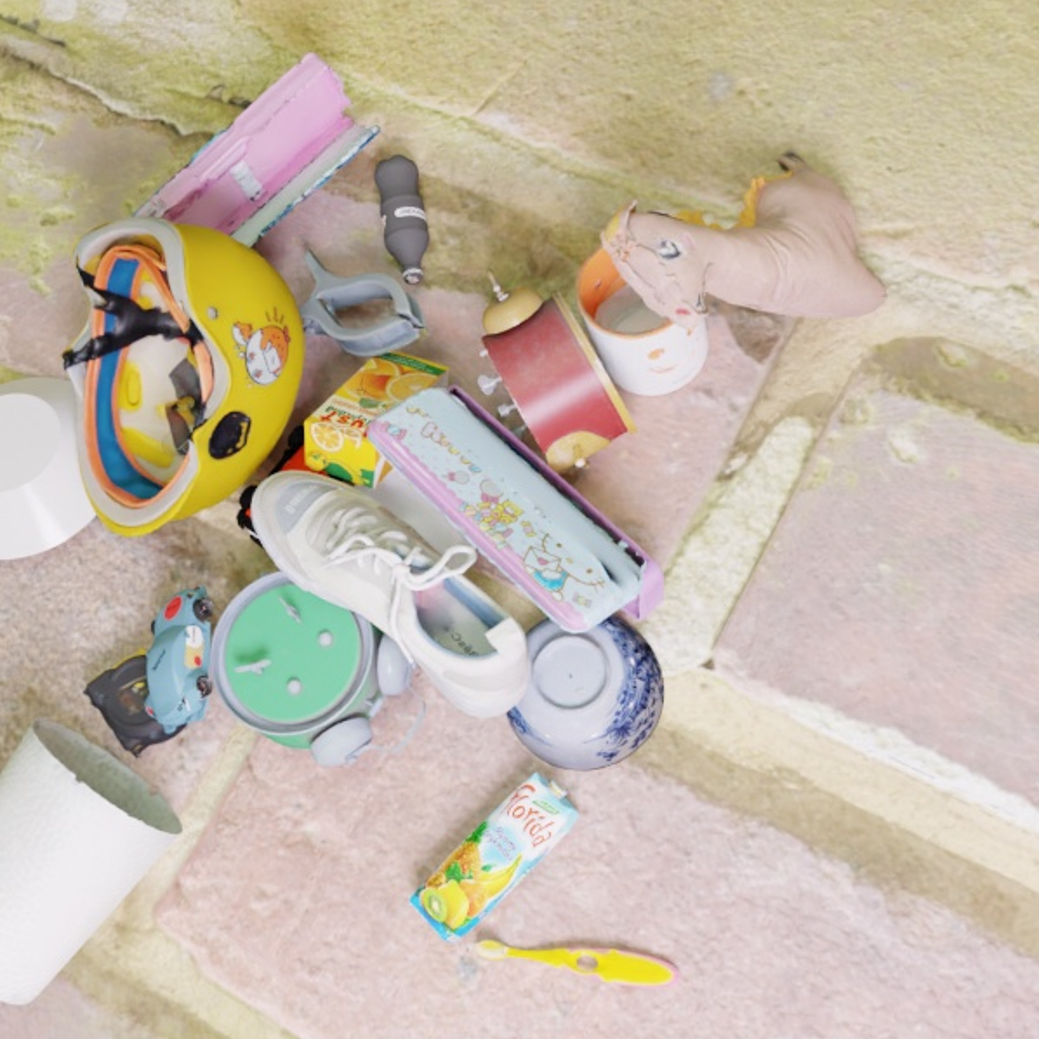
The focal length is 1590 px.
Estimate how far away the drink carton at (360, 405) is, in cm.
118.2
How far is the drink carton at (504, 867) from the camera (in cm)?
107.3
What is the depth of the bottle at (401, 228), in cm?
127.2
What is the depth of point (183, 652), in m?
1.139
